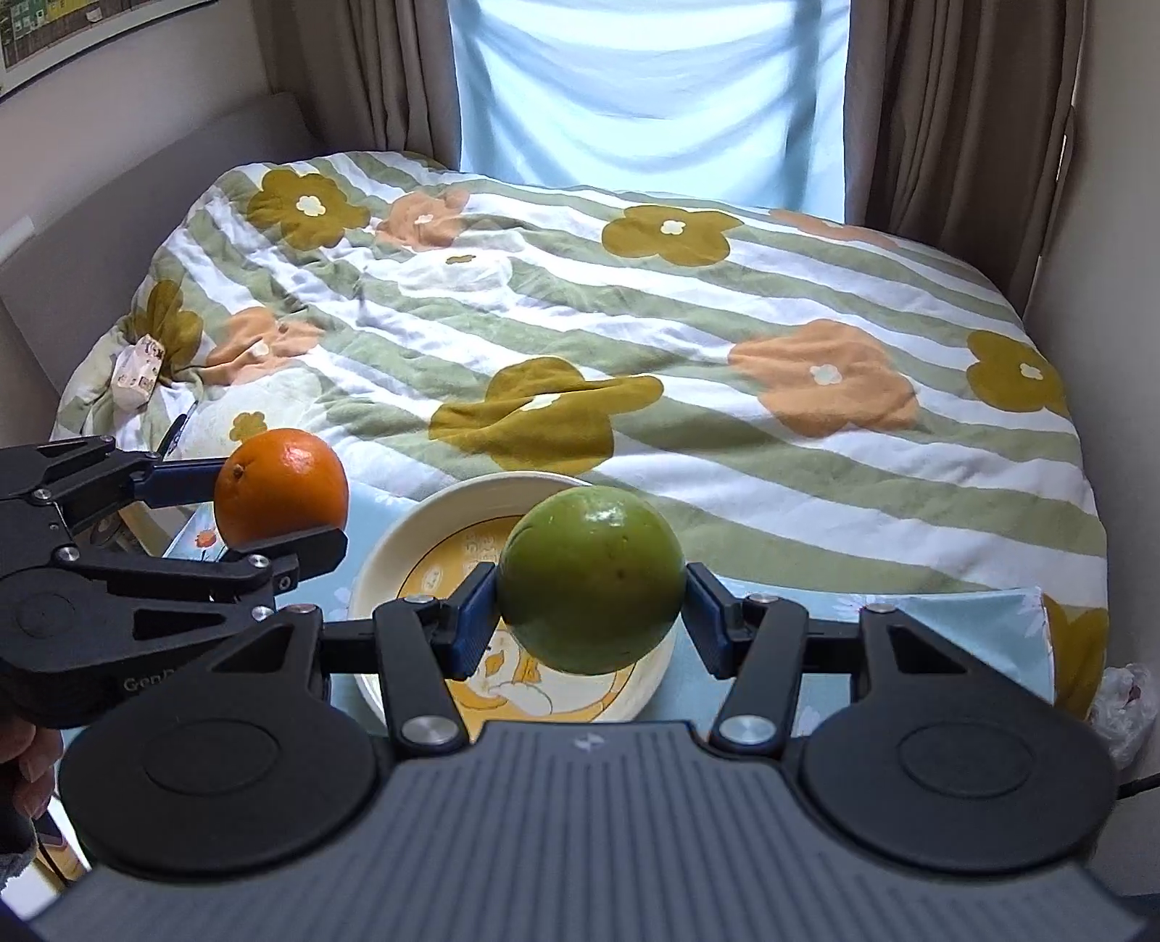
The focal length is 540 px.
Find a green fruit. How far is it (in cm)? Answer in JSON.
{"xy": [589, 567], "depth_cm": 11.4}
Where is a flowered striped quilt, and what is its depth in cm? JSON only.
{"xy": [835, 410], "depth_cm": 67.3}
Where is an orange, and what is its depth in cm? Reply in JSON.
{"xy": [283, 482], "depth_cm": 17.4}
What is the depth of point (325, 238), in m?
1.068
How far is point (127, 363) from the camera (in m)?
0.778
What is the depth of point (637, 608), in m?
0.115
